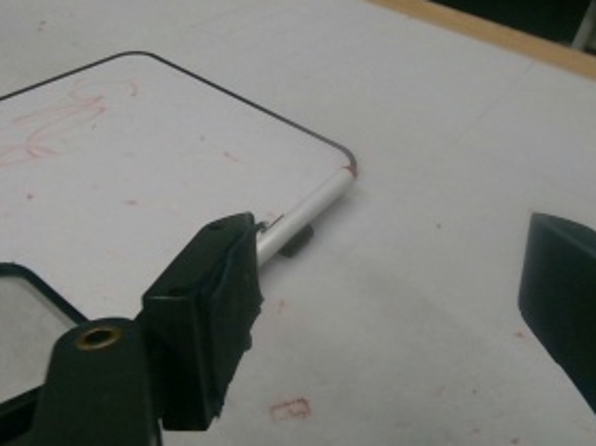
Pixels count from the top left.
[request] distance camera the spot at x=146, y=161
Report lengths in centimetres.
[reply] 26.1 centimetres.
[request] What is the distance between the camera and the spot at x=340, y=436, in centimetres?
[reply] 15.8 centimetres.
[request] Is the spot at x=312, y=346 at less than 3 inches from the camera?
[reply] No.
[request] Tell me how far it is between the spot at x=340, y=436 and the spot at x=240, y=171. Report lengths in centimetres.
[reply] 14.7 centimetres.
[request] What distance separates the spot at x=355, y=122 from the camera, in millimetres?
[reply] 296 millimetres.
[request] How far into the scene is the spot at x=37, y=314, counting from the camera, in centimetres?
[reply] 19.6 centimetres.
